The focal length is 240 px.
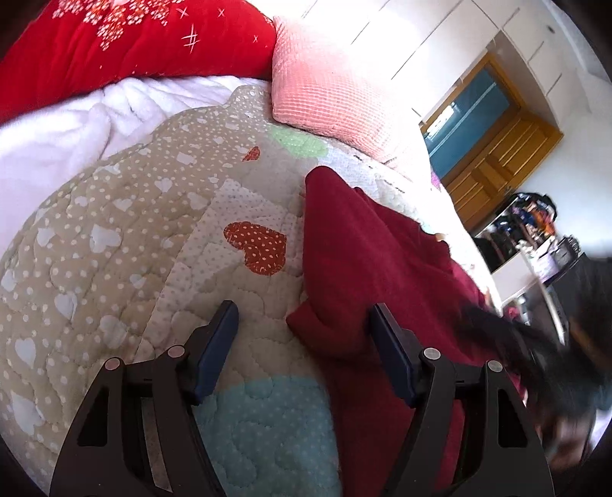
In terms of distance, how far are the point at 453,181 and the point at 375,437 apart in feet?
10.732

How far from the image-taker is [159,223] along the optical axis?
4.49 inches

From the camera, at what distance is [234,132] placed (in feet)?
0.715

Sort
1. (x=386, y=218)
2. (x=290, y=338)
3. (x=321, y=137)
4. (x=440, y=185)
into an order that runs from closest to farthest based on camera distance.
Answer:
(x=290, y=338) → (x=386, y=218) → (x=321, y=137) → (x=440, y=185)

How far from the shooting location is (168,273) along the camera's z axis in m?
0.103

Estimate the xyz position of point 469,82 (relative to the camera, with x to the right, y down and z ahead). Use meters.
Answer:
(1.773, -1.795, 1.548)

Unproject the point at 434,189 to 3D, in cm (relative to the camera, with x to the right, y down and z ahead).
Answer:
(40.3, -19.0, 62.7)

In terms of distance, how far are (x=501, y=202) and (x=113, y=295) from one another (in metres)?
2.764

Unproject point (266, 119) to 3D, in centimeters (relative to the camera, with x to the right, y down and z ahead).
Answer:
(-4.8, -17.4, 27.8)

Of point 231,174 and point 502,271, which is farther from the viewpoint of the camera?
point 502,271

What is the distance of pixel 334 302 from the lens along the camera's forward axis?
11.9 cm

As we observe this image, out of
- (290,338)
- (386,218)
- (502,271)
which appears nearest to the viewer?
(290,338)

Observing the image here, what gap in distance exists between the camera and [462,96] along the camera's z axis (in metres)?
1.902

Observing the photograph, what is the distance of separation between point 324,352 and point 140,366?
3.48 inches

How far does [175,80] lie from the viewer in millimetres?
253

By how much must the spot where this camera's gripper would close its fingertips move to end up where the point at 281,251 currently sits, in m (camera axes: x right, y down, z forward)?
(-0.014, -0.034, 0.026)

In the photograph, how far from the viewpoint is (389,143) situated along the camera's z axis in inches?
14.73

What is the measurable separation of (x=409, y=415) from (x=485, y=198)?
2.788 metres

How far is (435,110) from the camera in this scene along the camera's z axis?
192.9 centimetres

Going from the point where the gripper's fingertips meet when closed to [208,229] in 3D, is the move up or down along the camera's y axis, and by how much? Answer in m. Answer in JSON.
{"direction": "up", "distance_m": 0.047}

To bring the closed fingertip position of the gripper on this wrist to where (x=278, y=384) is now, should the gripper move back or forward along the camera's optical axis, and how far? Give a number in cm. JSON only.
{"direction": "back", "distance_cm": 3.0}

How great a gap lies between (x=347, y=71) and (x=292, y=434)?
42.3 cm

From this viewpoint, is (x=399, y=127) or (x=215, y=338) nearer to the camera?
(x=215, y=338)

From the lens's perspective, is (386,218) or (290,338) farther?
(386,218)

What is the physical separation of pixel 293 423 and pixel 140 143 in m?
0.205

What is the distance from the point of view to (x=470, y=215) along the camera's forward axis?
213.9 centimetres

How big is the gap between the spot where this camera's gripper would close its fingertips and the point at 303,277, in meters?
0.029
